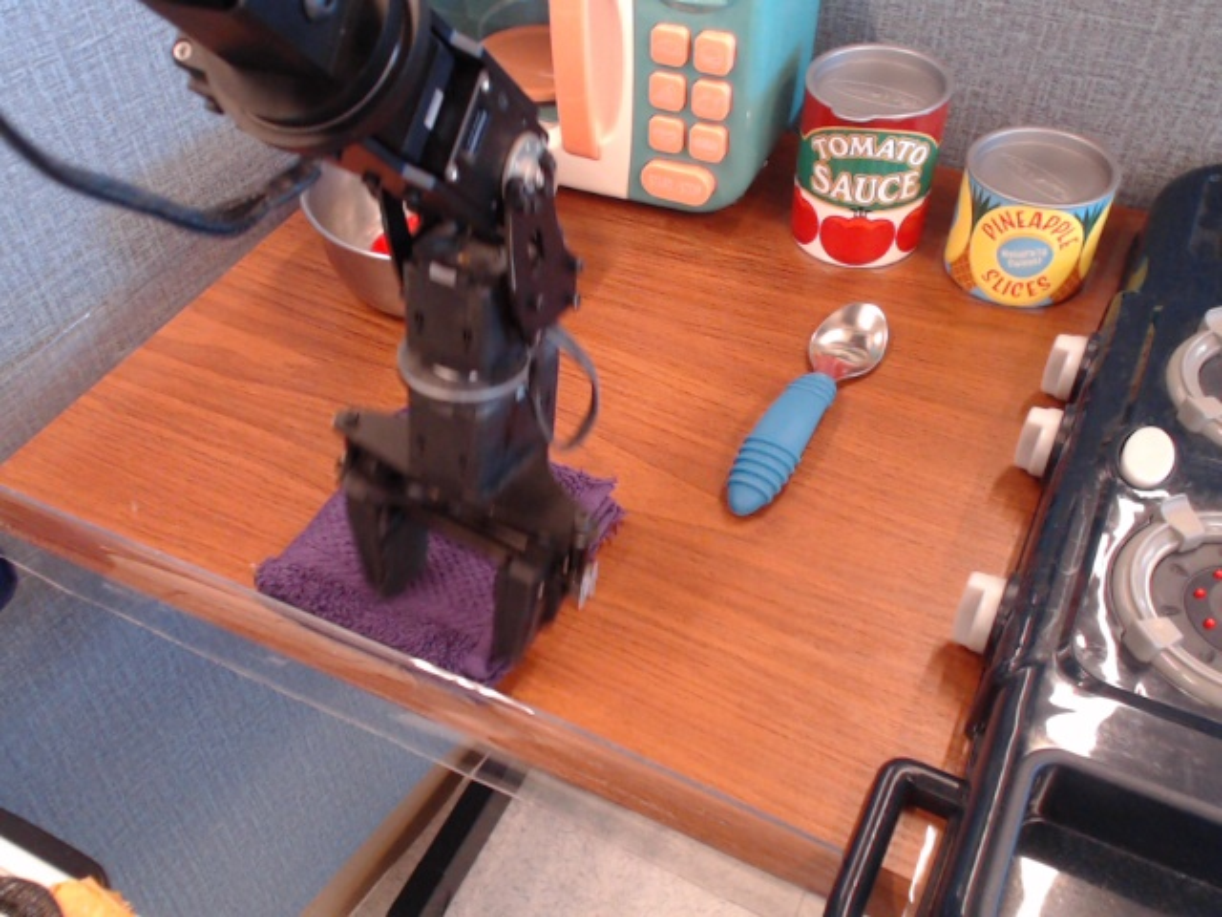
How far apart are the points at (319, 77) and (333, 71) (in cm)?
0.3
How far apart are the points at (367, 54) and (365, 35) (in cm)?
0.4
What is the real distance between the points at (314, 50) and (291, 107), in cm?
1.8
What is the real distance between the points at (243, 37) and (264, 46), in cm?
0.4
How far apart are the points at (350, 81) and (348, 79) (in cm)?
0.1
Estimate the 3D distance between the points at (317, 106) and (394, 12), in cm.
2.4
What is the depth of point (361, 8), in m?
0.224
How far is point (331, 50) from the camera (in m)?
0.223
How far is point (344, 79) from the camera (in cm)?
22.7
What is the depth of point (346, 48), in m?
0.224
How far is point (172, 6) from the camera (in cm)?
21.1
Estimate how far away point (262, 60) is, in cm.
22.9
